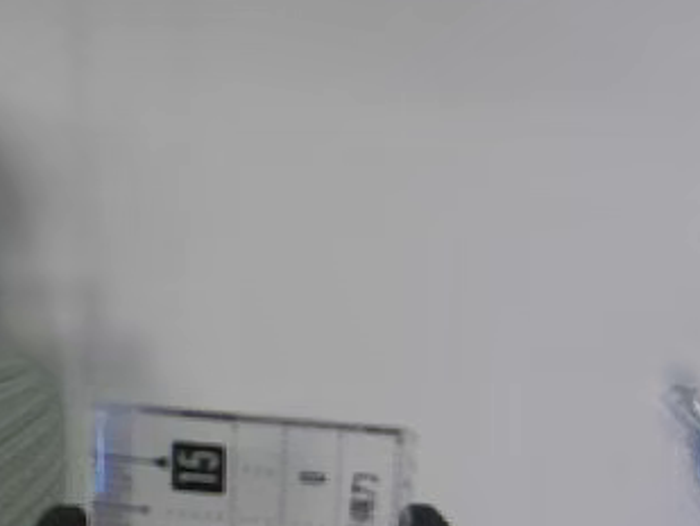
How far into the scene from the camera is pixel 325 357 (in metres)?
0.273

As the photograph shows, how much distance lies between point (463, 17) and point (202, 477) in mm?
182

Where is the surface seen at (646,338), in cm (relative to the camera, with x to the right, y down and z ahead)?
(6.8, 1.8, 26.3)

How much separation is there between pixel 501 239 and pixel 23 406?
0.386 feet

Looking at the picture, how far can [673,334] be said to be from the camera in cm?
26.3

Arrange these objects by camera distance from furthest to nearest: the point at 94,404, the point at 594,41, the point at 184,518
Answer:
the point at 94,404, the point at 594,41, the point at 184,518

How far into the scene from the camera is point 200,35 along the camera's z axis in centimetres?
26.8

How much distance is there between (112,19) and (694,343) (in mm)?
157

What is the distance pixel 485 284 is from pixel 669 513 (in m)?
0.068

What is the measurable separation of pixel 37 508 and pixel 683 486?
0.149m

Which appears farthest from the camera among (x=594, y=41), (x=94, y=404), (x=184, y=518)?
(x=94, y=404)

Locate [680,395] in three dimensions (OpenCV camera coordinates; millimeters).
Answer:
(75, 31, 264)

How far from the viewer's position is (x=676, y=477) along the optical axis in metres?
0.266

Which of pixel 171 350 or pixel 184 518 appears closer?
pixel 184 518

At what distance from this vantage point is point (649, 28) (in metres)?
0.256

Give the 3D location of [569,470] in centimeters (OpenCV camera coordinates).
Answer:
(5.2, 4.9, 26.9)

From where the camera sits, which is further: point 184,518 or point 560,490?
point 560,490

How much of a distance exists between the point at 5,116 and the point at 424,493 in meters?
0.141

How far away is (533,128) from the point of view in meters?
0.262

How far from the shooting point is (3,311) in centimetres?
28.2

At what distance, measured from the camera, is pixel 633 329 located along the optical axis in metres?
0.264

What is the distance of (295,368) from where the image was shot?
0.274m
